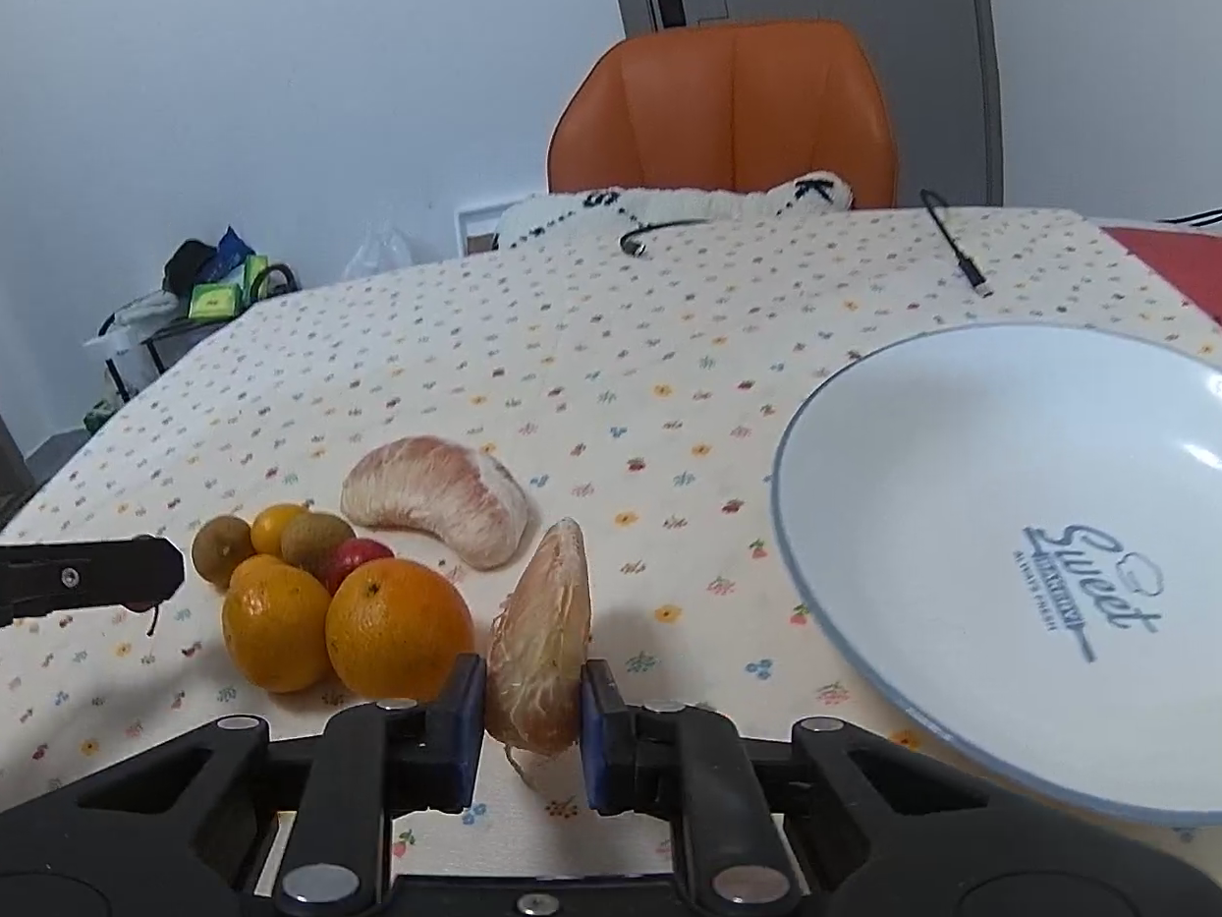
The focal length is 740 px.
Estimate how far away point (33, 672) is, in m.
0.243
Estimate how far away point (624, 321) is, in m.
0.391
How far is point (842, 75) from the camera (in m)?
0.701
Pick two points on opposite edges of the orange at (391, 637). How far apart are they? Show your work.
True size: about 4.0 cm
Edge pixels: (351, 690), (439, 574)
Size in pixels = sqrt((439 - 351)^2 + (690 - 574)^2) = 146 px
